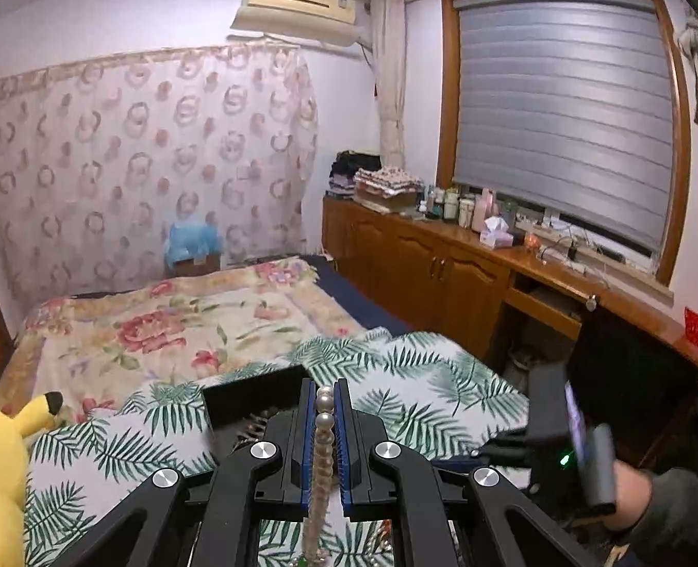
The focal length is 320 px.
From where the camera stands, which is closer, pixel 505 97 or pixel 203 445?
pixel 203 445

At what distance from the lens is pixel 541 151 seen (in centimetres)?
140.6

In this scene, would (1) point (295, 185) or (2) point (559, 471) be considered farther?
(1) point (295, 185)

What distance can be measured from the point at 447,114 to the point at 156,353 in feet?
6.72

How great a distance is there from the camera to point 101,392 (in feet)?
2.11

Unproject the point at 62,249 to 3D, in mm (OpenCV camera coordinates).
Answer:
(-1776, -267, 1369)

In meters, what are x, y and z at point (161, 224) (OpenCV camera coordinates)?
(-1.192, -0.401, 1.763)

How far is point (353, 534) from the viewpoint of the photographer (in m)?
0.23

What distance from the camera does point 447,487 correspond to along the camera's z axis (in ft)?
0.21

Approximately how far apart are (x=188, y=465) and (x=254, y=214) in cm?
200.1

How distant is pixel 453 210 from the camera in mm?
1826

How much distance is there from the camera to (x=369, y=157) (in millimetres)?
2168

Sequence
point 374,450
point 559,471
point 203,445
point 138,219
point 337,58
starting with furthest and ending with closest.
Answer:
point 337,58
point 138,219
point 203,445
point 559,471
point 374,450

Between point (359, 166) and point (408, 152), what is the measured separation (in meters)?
0.38

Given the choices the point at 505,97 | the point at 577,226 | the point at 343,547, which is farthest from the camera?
the point at 505,97

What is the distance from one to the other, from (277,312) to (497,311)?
37.56 inches

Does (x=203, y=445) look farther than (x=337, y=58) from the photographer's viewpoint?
No

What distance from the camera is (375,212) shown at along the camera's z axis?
6.317 feet

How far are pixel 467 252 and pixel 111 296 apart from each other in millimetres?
1647

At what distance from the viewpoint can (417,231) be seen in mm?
1665

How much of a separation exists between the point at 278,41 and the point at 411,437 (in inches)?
92.92

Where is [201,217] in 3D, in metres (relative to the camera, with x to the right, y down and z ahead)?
(-0.965, -0.456, 1.915)

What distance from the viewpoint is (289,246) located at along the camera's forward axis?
2312 mm
